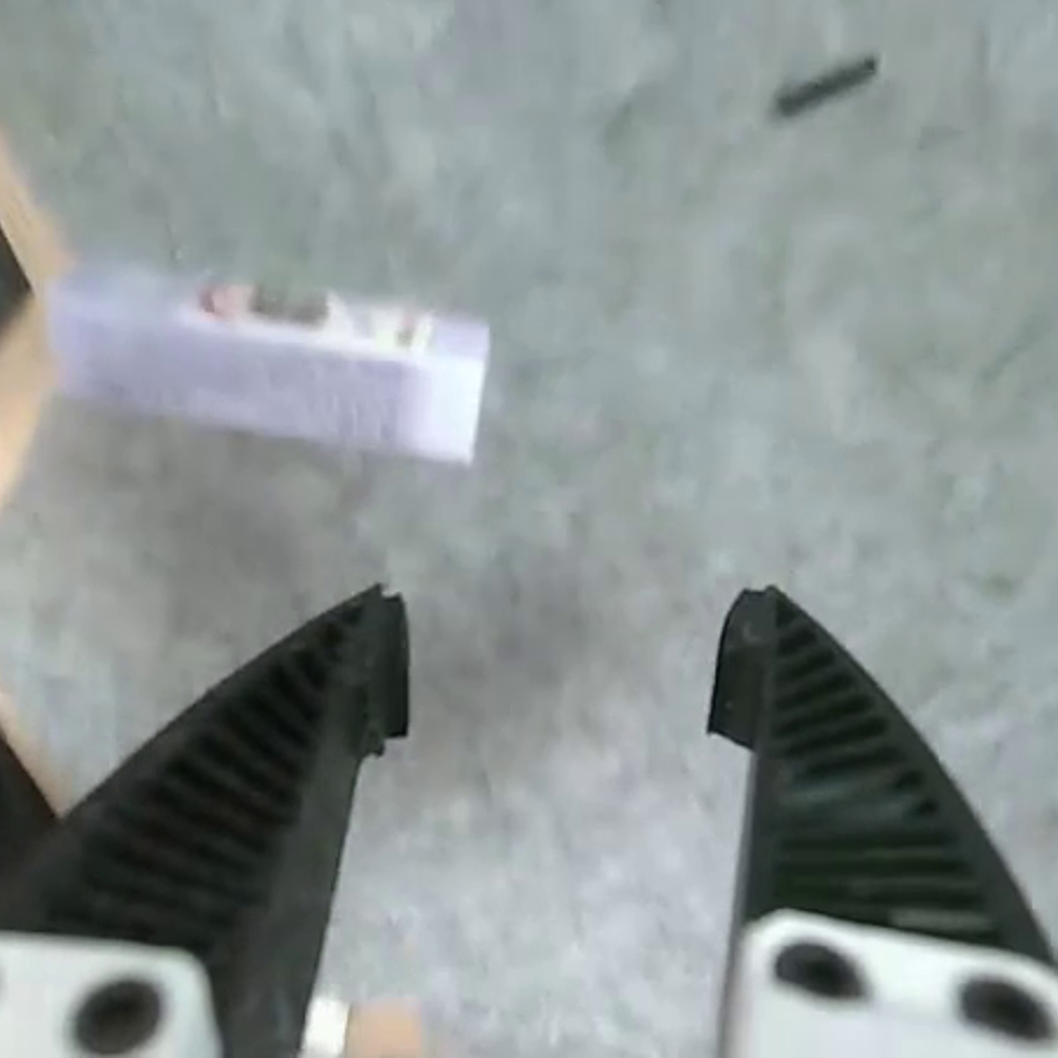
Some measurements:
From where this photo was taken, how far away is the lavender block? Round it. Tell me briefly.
About 15 cm from the camera.
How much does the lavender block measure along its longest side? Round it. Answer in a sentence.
It's about 6 cm long.
